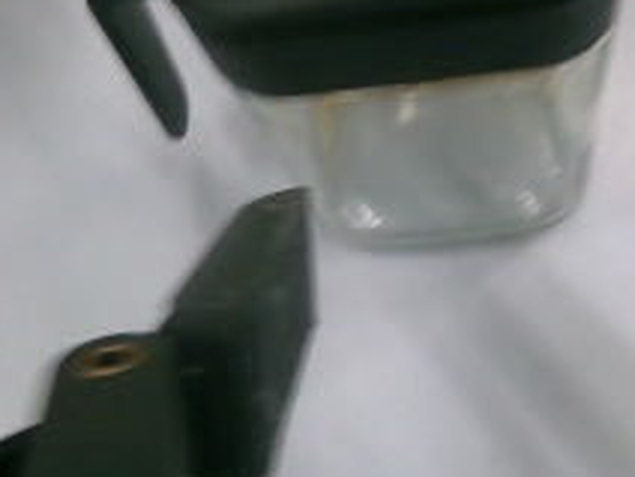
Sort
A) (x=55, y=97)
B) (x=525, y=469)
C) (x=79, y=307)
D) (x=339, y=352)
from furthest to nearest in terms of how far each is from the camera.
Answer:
(x=55, y=97) → (x=79, y=307) → (x=339, y=352) → (x=525, y=469)

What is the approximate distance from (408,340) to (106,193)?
10.4 centimetres

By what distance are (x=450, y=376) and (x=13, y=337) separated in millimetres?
119

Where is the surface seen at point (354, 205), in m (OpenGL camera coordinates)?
(0.011, 0.009, -0.181)

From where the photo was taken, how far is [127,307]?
18.8 centimetres

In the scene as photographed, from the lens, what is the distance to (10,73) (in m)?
0.240

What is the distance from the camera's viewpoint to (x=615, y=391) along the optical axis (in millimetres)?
142

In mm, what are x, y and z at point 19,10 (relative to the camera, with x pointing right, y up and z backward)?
(-107, 83, -254)

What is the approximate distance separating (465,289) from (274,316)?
94 millimetres

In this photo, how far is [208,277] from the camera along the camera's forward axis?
79 millimetres

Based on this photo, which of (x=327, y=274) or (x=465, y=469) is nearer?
(x=465, y=469)

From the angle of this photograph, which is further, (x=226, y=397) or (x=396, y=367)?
(x=396, y=367)

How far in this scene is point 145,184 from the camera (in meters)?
0.205

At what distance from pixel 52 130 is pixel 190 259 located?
0.073 m

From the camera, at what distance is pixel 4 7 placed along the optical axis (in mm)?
257

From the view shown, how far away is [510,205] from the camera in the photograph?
170 mm

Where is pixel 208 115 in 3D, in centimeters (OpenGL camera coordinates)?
(-3.3, 3.9, -21.0)

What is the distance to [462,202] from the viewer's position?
17.3 cm

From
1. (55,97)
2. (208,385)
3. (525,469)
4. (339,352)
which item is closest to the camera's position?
(208,385)

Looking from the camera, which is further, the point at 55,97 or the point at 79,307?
the point at 55,97

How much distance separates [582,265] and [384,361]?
0.181 ft

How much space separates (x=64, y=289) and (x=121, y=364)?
0.441 ft

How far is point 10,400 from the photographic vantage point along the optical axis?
0.185 metres
